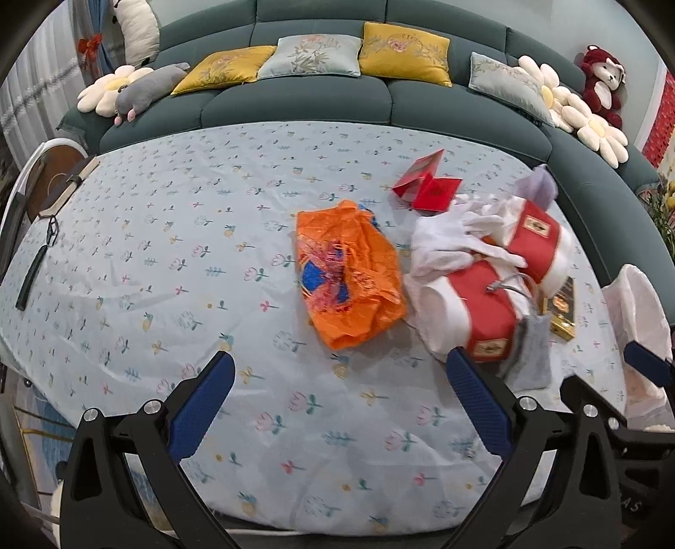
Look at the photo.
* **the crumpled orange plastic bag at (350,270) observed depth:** 0.22 m
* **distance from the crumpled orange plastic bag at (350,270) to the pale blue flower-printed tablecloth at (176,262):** 0.19 m
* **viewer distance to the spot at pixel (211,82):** 0.77 m
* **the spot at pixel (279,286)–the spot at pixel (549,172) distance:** 1.09 m
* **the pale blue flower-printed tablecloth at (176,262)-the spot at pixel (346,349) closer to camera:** the spot at pixel (346,349)
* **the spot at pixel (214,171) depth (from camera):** 0.35 m
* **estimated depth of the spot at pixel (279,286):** 0.23 m
